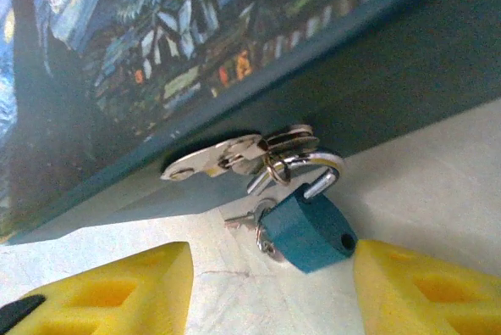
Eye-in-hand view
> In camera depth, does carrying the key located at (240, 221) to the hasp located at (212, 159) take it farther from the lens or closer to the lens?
Closer.
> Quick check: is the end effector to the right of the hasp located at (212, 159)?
Yes.
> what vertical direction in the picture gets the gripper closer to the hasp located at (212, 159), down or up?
Up.
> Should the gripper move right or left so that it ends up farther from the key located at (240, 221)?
Right.
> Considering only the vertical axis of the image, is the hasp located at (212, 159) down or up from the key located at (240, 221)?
Up.
